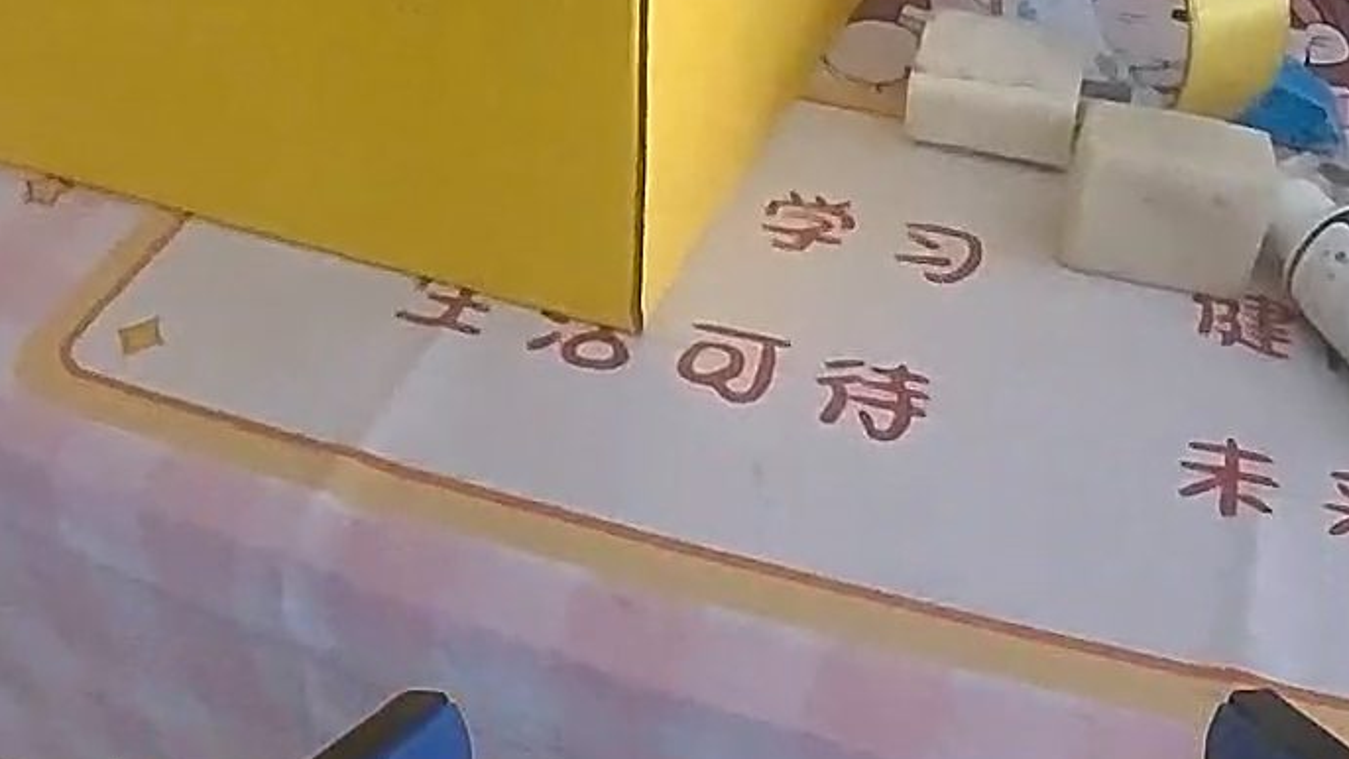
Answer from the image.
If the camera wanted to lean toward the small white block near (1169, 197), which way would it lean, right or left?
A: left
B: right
B: right
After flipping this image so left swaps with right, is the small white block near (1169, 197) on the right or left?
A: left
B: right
A: left
